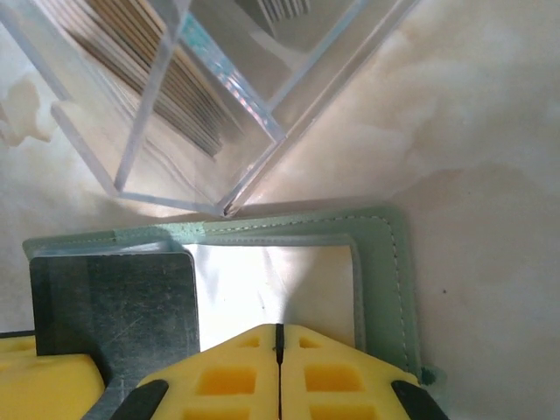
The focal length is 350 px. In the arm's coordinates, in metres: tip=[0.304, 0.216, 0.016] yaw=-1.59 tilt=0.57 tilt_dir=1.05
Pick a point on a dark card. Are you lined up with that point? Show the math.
Dark card: at (115, 306)
Where the gripper would land: (297, 328)
Error right in the image ~ -0.059 m
Error up in the image ~ 0.001 m
Image right, in the arm's axes = (cos(yaw), sin(yaw)) = (cos(-1.59), sin(-1.59)) = (-0.019, -1.000)
Image up, in the arm's axes = (-sin(yaw), cos(yaw)) = (1.000, -0.019)
Move = error right * image right + error up * image up = -0.059 * (-0.019, -1.000) + 0.001 * (1.000, -0.019) = (0.002, 0.059) m
Goal = tip + move = (0.304, 0.216) + (0.002, 0.059) = (0.306, 0.275) m
Length of the move = sqrt(0.002**2 + 0.059**2) = 0.059 m
Lined up (within 0.02 m)? 0.059 >= 0.02, so no
